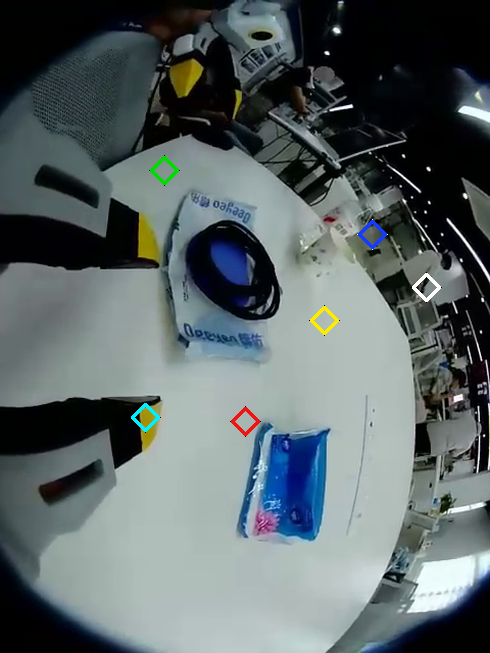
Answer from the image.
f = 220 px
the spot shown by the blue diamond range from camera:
4158 mm
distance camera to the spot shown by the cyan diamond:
92 mm
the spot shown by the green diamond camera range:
224 mm
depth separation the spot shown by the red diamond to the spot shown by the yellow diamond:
146 mm
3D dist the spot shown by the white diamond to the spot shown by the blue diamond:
2531 mm
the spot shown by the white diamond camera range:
2281 mm
